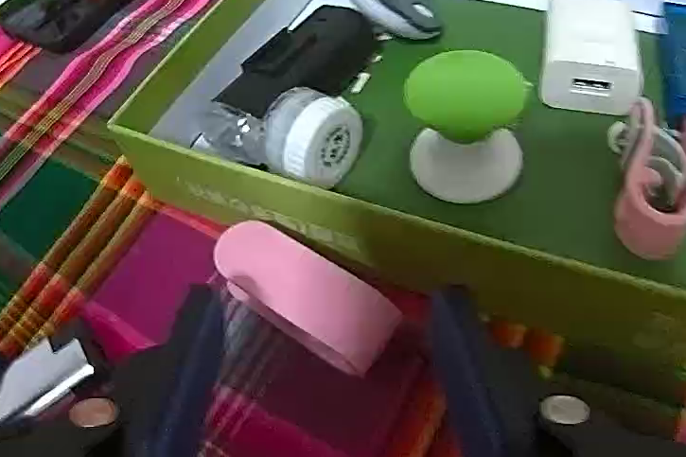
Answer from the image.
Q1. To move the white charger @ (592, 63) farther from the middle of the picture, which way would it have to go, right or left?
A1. right

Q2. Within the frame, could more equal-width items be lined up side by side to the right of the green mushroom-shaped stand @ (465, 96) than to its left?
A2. no

